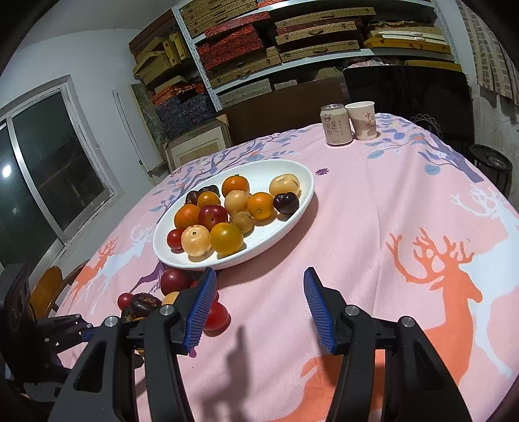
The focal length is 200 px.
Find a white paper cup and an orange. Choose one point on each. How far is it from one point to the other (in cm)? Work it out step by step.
White paper cup: at (361, 112), depth ≈ 34.5 cm
Orange: at (260, 205), depth ≈ 24.5 cm
Offset in the image plane ≈ 30.7 cm
Depth offset = 34.5 − 24.5 = 10.0 cm
Distance = √(offset in the image plane² + depth offset²) = √(30.7² + 10.0²) = 32.3 cm
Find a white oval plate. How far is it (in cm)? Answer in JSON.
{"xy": [260, 173], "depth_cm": 36.9}
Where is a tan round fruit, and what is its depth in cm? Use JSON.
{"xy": [195, 236], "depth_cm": 23.5}
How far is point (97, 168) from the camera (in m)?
1.085
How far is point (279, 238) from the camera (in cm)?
20.5
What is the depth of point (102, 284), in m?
0.287
